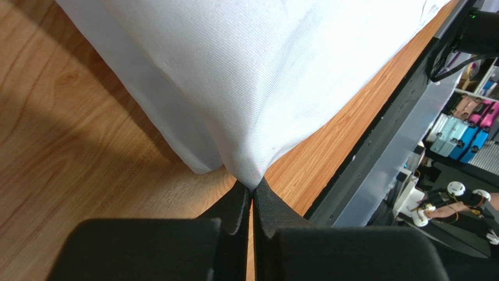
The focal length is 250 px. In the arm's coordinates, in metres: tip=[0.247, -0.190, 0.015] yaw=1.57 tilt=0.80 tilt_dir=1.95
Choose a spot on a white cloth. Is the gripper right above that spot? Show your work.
White cloth: at (239, 70)
Spot straight below the gripper: (239, 166)
Offset right in the picture ≈ -0.021 m
Offset up in the picture ≈ 0.072 m
Picture right, in the arm's axes = (cos(yaw), sin(yaw)) = (cos(1.57), sin(1.57)) = (0.001, 1.000)
Picture up, in the arm's axes = (-sin(yaw), cos(yaw)) = (-1.000, 0.001)
Move = offset right × picture right + offset up × picture up = -0.021 × (0.001, 1.000) + 0.072 × (-1.000, 0.001) = (-0.072, -0.021) m
Target = tip + move = (0.247, -0.190) + (-0.072, -0.021) = (0.175, -0.211) m
Length of the move = √((-0.072)² + (-0.021)²) = 0.075 m
Lined up (within 0.02 m)? 0.075 ≥ 0.02, so no
